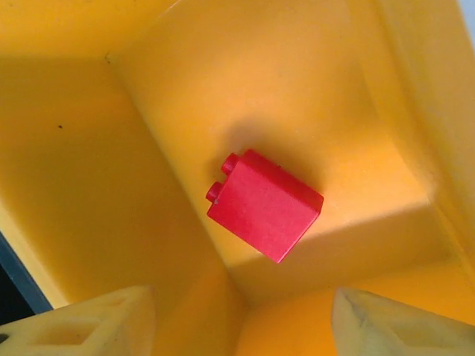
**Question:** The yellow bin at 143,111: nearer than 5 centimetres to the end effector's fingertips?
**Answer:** Nope

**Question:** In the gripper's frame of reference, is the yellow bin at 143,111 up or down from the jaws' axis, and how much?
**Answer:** 3.5 centimetres up

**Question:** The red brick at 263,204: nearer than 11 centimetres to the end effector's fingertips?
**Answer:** Yep

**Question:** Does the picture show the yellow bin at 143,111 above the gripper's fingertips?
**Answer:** Yep

